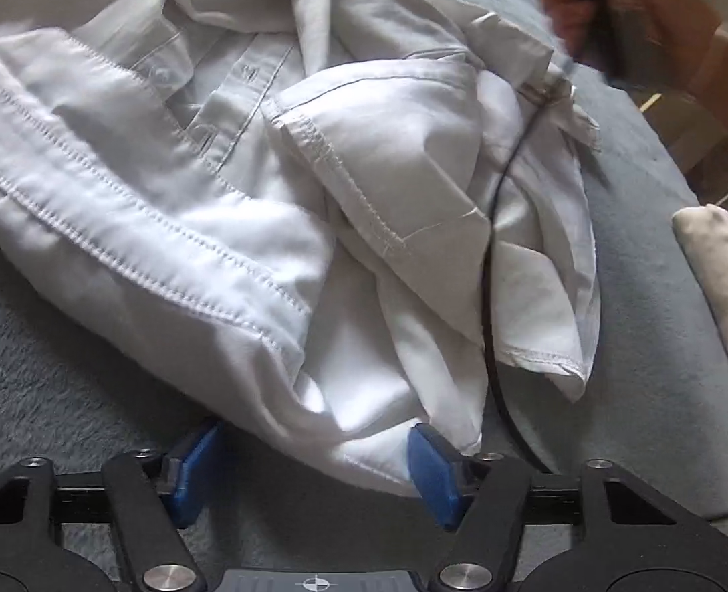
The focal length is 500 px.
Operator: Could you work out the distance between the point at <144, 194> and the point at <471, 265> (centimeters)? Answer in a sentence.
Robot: My estimate is 12.7 centimetres.
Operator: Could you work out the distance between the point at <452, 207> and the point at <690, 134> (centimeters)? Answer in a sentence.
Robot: My estimate is 157.1 centimetres.
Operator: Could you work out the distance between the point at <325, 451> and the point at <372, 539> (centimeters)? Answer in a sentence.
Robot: My estimate is 4.1 centimetres.
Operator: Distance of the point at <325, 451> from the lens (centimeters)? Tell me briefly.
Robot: Around 14.0 centimetres.
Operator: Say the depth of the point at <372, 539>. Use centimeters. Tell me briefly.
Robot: About 15.4 centimetres.
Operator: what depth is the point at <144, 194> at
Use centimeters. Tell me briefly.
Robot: Roughly 15.8 centimetres.
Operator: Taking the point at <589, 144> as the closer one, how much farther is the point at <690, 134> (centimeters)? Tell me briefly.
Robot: Roughly 88.5 centimetres farther from the camera.
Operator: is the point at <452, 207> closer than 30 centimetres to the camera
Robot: Yes.
